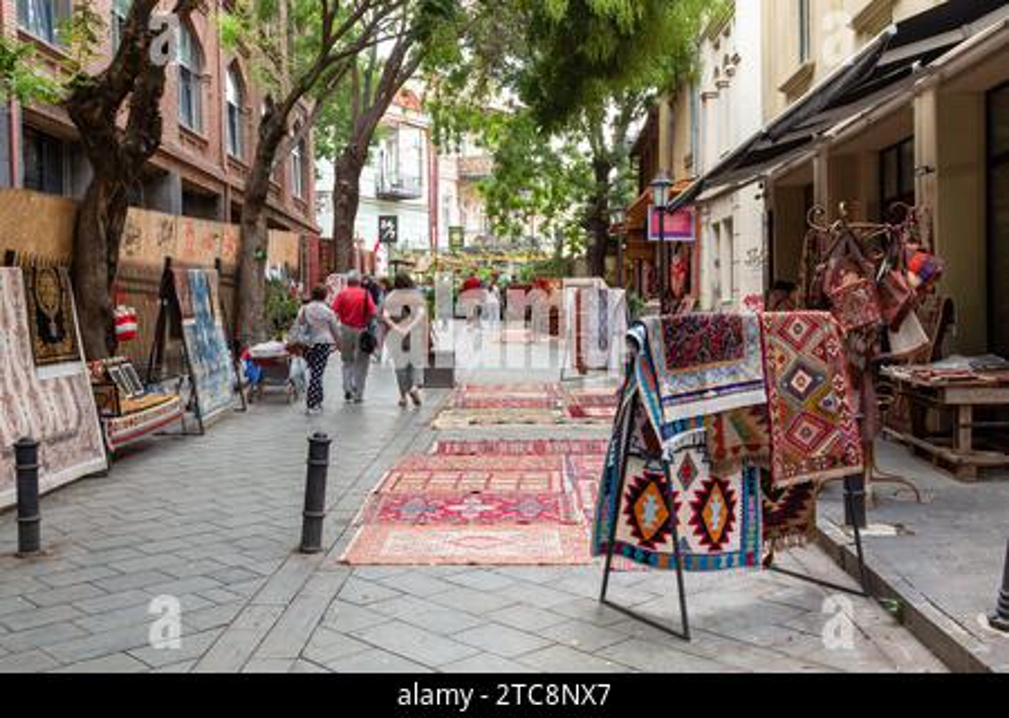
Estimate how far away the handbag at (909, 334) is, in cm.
712.9
